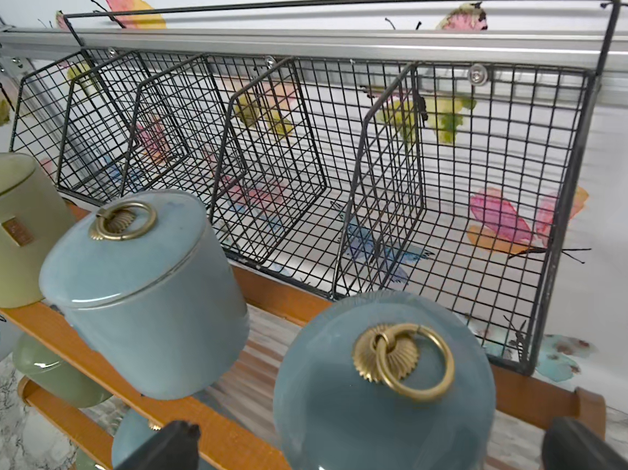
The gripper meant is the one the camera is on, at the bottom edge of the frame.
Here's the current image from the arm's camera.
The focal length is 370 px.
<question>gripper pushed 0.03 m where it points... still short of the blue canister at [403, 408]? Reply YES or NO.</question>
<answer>NO</answer>
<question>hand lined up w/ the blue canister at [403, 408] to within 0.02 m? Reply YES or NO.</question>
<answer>YES</answer>
